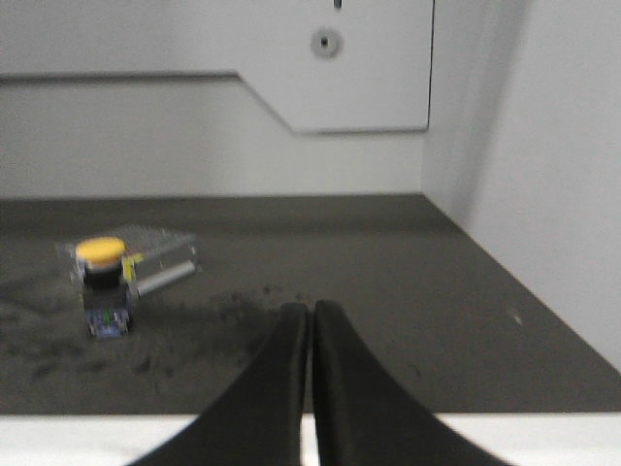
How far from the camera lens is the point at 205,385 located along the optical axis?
0.343 meters

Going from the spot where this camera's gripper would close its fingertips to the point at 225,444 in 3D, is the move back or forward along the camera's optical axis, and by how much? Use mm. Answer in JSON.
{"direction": "back", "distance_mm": 57}

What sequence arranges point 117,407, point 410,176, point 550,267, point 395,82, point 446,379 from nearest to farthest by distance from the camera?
point 117,407, point 446,379, point 550,267, point 395,82, point 410,176

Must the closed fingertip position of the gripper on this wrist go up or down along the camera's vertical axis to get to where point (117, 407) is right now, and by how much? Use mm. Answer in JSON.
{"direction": "down", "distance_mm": 96}

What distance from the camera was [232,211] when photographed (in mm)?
859

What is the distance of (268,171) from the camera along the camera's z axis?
0.996 metres

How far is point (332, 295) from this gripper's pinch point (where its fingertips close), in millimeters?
376

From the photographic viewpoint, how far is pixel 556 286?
442 millimetres

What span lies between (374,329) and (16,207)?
0.818 metres

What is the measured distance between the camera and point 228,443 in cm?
6.4

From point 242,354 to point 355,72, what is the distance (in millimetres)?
664

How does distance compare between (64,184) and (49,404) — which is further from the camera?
(64,184)

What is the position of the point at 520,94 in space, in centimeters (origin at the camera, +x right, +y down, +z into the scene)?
(22.6, -13.3, 52.2)

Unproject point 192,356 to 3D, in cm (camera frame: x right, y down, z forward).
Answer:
(-9.4, 11.0, 38.1)

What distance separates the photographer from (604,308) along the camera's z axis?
372mm

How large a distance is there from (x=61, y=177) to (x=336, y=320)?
1049mm

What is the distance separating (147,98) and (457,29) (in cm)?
59.3

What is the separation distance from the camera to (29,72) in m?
0.927

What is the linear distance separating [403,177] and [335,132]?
6.68 inches

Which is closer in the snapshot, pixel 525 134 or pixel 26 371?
pixel 26 371

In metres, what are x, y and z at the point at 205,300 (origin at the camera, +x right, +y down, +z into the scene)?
(-0.107, 0.084, 0.487)

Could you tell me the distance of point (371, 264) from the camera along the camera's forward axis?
58.1 cm

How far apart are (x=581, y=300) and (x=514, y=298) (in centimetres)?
7.8

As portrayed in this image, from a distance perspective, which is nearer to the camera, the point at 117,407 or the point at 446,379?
the point at 117,407

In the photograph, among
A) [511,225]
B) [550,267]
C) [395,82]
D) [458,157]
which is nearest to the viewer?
[550,267]

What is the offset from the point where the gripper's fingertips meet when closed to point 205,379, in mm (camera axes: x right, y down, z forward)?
(-77, 88, 231)

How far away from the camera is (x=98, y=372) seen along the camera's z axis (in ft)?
1.193
